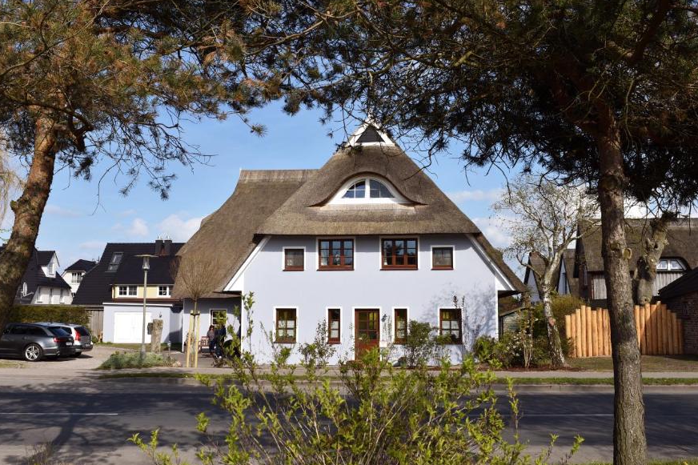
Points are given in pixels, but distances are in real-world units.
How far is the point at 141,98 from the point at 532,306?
18294mm

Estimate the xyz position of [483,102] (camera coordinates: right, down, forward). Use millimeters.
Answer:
(1476, -1418, 7148)

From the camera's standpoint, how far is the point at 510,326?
83.6 ft

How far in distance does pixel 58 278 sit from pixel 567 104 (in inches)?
2787

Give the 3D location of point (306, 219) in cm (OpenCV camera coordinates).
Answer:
(-162, -49, 2487)

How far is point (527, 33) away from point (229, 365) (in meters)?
3.83

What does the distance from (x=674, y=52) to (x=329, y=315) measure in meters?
19.7

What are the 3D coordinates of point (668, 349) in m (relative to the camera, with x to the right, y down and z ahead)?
(13.30, 4.86, 27.13)

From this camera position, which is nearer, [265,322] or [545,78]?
[545,78]

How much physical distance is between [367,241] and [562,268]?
37.2 meters

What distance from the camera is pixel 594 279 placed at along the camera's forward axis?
41.4m

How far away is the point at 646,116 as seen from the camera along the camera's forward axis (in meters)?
6.55

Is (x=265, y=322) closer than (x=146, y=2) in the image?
No

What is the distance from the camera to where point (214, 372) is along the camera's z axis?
19984 mm

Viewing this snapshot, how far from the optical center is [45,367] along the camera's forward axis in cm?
2218

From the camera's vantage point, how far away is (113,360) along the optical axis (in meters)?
21.8

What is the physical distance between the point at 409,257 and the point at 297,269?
427 centimetres

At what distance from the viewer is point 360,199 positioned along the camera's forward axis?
2529 cm

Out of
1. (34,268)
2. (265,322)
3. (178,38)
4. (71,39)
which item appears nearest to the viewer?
(71,39)

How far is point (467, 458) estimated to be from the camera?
3.82 m

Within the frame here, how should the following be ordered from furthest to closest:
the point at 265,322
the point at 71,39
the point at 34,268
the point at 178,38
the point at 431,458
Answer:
the point at 34,268, the point at 265,322, the point at 178,38, the point at 71,39, the point at 431,458

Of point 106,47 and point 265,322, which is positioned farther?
point 265,322

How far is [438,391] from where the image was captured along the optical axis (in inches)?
156
